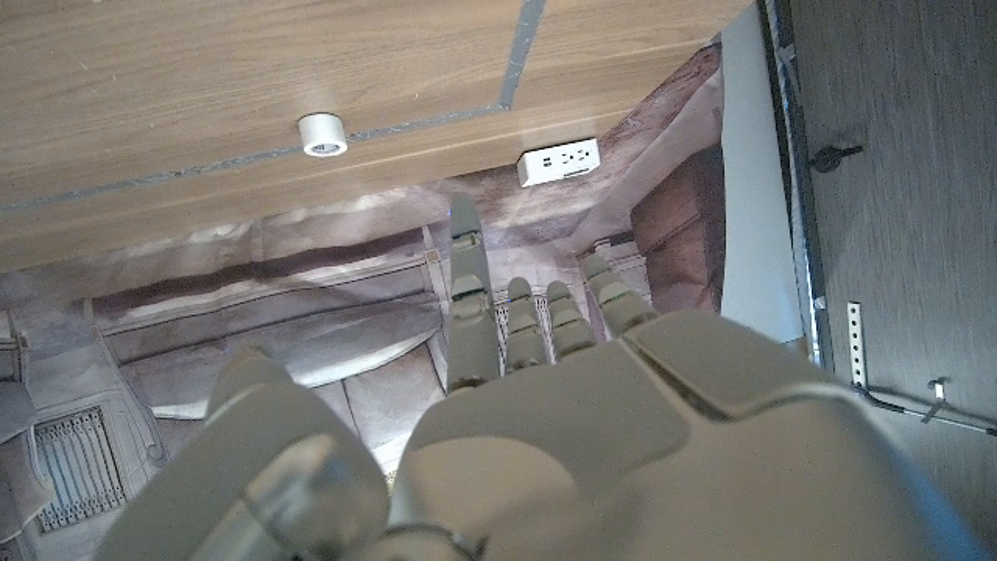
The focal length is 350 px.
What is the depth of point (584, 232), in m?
0.709
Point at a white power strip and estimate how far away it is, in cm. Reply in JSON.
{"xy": [558, 162], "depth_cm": 62.7}
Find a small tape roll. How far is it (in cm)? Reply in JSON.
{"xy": [320, 127], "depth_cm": 33.0}
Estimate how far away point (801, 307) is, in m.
1.475
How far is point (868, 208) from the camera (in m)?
1.192
